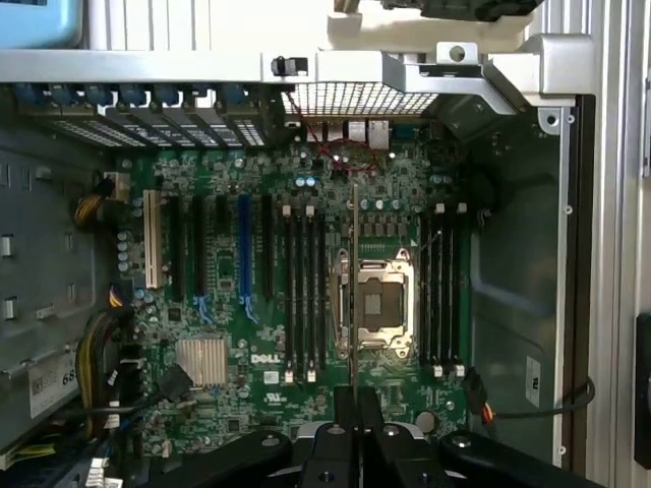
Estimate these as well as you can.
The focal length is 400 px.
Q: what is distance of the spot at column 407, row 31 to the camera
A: Estimated at 37.1 centimeters.
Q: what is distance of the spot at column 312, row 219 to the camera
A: Estimated at 36.3 centimeters.
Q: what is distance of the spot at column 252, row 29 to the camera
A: Estimated at 37.4 centimeters.
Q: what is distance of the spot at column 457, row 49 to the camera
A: Estimated at 23.2 centimeters.
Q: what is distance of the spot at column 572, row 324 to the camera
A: Estimated at 22.6 centimeters.
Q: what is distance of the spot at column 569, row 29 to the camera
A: Estimated at 38.7 centimeters.
